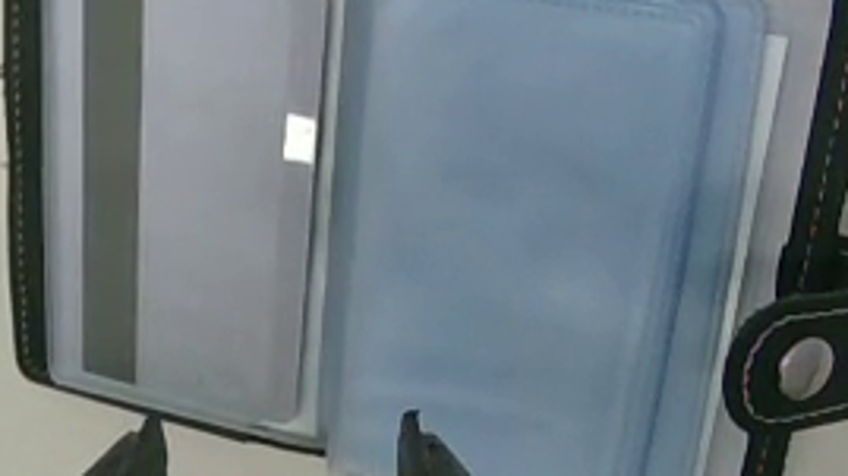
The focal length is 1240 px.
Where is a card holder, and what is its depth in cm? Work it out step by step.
Position in the image: (354, 174)
Endpoints: (12, 178), (846, 270)
Size in pixels = √((846 − 12)² + (270 − 178)²) = 839 px
True size ≈ 16.1 cm
Depth = focal length × true size / size in pixels = 1240 × 16.1 / 839 = 23.8 cm
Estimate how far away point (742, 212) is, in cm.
20.0
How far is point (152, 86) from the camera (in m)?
0.234
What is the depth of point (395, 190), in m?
0.220
